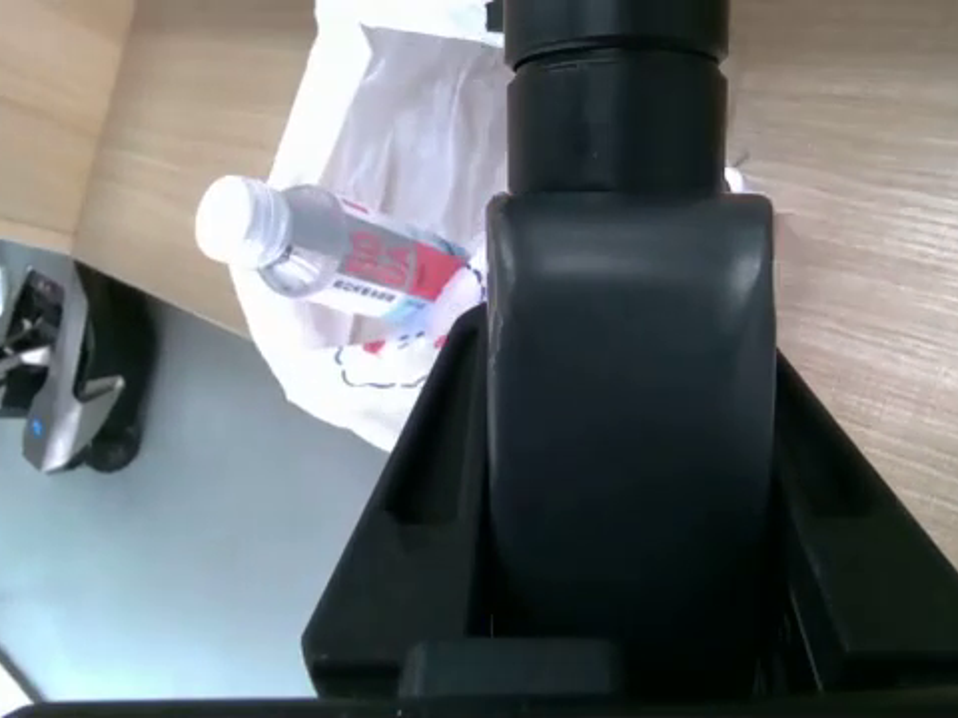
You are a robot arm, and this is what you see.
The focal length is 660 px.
To grasp the bottle at pixel 334,256, the gripper must open about 5.3 cm.
Based on the photo, the length of the bottle at pixel 334,256 is estimated at 12.6 cm.
